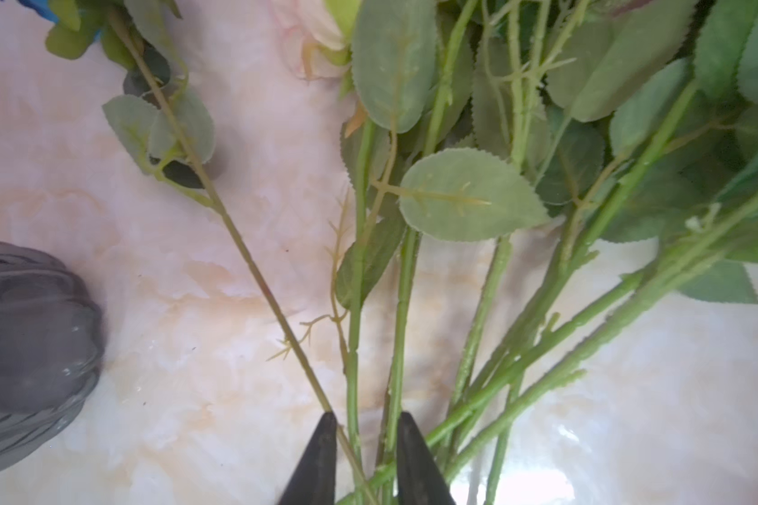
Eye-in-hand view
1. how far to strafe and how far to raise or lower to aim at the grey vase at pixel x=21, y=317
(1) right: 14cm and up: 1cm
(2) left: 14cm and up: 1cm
2
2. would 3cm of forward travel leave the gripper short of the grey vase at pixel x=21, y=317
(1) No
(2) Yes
2
